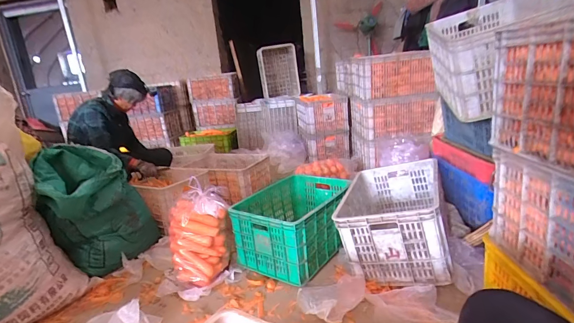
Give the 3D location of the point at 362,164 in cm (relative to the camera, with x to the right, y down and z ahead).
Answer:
(52.9, 1.9, 224.8)

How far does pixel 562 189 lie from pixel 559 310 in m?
0.23

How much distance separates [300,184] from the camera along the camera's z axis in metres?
1.66

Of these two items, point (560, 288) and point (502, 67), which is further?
point (502, 67)

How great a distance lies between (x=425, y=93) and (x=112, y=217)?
188.7cm

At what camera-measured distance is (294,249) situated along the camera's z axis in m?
1.14

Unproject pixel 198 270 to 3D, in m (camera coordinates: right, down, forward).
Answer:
(-0.332, 0.411, 1.209)

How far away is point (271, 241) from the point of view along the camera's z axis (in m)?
1.20

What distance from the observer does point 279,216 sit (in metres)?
1.55

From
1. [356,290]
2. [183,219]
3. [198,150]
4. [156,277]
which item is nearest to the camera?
[356,290]

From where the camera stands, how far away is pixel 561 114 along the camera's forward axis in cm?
58.6

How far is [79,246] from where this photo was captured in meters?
1.32

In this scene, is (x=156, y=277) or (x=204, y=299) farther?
(x=156, y=277)

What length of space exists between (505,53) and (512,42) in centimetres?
3.1

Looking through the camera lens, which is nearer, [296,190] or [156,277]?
[156,277]

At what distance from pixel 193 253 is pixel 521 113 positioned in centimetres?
109.4

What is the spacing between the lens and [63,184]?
1.33 m

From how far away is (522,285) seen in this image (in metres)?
0.73

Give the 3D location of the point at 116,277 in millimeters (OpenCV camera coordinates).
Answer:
(-712, 484, 1342)

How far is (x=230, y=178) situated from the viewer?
191.2 centimetres

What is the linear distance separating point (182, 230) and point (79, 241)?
0.47 metres

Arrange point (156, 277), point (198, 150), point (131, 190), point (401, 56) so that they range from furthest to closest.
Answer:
1. point (198, 150)
2. point (401, 56)
3. point (131, 190)
4. point (156, 277)

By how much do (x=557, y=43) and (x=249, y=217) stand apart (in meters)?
0.99
